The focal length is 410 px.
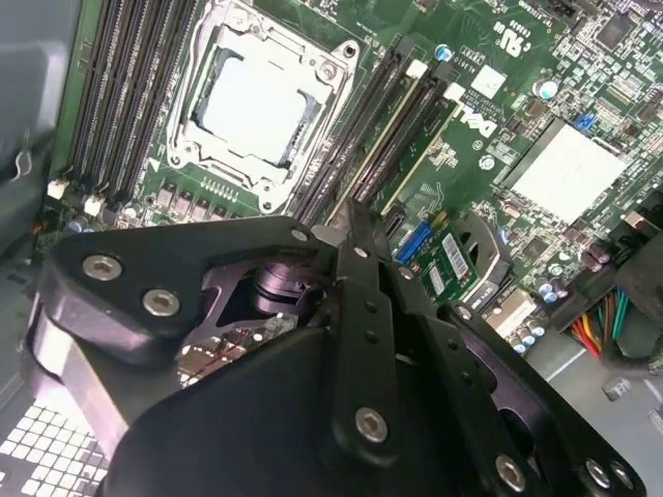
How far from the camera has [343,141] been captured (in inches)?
8.52

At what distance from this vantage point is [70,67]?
7.95 inches

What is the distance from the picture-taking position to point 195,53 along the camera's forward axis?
0.639ft

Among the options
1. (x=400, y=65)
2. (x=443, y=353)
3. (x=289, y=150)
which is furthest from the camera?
(x=289, y=150)

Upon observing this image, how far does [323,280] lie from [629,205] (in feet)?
0.69

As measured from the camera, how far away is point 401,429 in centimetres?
6.5

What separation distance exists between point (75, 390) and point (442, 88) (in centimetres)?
18.4

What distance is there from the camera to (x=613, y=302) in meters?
0.23

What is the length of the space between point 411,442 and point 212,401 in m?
0.04

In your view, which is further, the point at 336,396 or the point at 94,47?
the point at 94,47

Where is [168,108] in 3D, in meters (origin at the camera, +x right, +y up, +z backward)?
(-0.084, 0.071, -0.212)

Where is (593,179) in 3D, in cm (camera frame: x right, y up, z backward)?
(13.8, 3.5, -21.3)

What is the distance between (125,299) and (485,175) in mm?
203

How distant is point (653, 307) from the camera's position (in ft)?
0.65

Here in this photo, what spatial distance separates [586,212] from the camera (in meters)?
0.23

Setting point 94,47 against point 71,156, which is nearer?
point 94,47

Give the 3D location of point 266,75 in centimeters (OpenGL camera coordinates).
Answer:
(-3.0, 8.2, -19.6)

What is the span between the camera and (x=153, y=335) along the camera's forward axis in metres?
0.07

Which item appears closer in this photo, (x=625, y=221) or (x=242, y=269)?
(x=242, y=269)

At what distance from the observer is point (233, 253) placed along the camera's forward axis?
95 mm

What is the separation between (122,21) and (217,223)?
149 mm

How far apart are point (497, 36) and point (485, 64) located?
0.01 metres

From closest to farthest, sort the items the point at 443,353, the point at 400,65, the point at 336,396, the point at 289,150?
the point at 336,396, the point at 443,353, the point at 400,65, the point at 289,150
